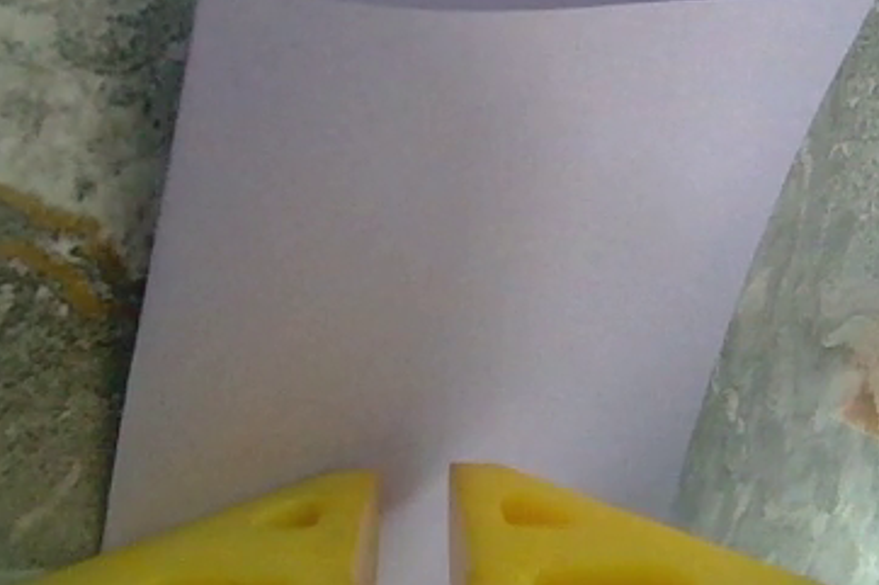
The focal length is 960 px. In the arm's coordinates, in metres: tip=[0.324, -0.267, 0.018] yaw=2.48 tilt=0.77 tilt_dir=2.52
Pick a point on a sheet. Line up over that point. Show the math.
Sheet: pixel (464, 231)
Going straight down, the gripper lands at: (386, 504)
Gap right in the picture ≈ 0.009 m
Gap up in the picture ≈ 0.029 m
Picture right, in the arm's axes = (cos(yaw), sin(yaw)) = (cos(2.48), sin(2.48)) = (-0.789, 0.614)
Picture up, in the arm's axes = (-sin(yaw), cos(yaw)) = (-0.614, -0.789)
Move = gap right × picture right + gap up × picture up = 0.009 × (-0.789, 0.614) + 0.029 × (-0.614, -0.789) = (-0.025, -0.017) m
New position = tip + move = (0.324, -0.267) + (-0.025, -0.017) = (0.299, -0.284) m
Distance to move = √((-0.025)² + (-0.017)²) = 0.030 m
Already lined up (within 0.02 m)? 0.030 ≥ 0.02, so no
